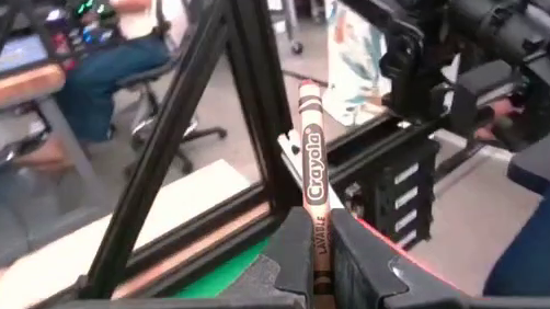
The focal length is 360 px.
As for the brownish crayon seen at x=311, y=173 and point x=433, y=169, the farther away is point x=433, y=169.
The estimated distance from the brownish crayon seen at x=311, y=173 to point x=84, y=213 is 169 centimetres.
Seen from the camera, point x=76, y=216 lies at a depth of 155 centimetres.
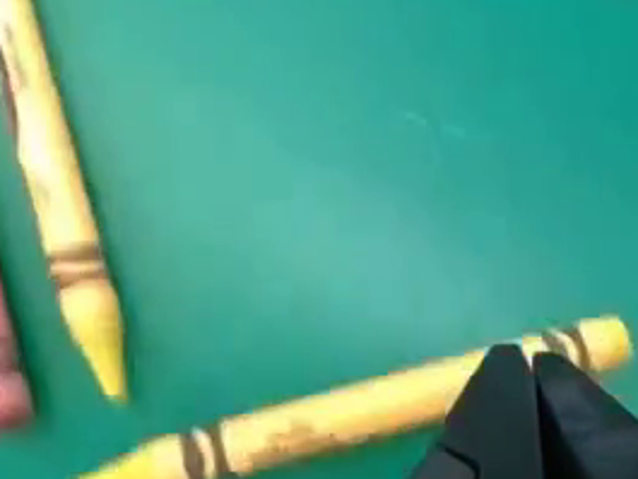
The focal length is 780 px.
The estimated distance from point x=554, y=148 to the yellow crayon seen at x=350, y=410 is 7 centimetres.
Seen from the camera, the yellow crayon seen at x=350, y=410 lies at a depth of 14 centimetres.
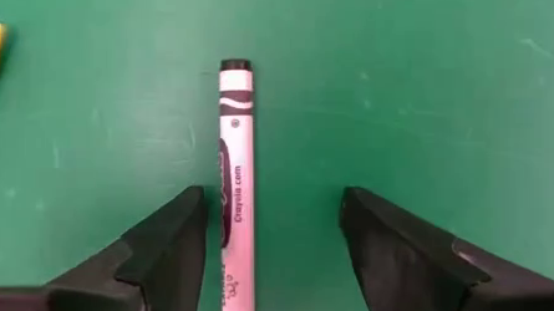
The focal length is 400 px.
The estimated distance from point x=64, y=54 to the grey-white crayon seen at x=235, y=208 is 7 centimetres.
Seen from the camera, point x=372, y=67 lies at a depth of 12 centimetres.
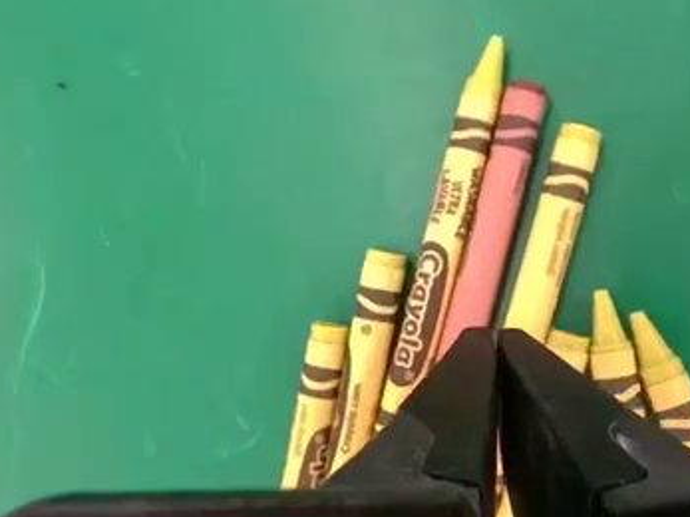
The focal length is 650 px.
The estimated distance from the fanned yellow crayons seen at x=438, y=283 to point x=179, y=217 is 7 centimetres.
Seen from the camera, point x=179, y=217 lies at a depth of 17 centimetres.
